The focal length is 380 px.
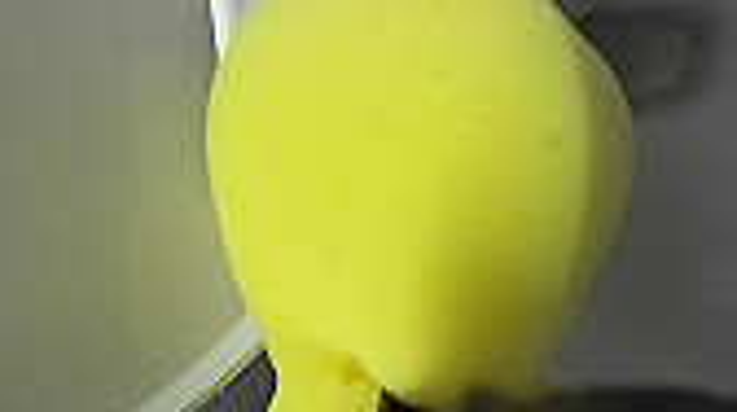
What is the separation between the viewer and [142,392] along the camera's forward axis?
191mm

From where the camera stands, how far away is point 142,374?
7.55 inches

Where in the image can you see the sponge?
(427, 199)

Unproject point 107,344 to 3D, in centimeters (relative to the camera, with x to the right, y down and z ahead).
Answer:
(-12.1, 6.5, 18.4)

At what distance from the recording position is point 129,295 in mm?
188

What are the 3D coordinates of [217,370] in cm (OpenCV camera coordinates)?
(-7.4, 8.5, 20.1)

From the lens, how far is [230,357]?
205 mm

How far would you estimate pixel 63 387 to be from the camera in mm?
173

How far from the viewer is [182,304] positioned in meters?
0.202

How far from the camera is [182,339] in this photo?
0.202m

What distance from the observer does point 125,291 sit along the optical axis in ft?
0.612
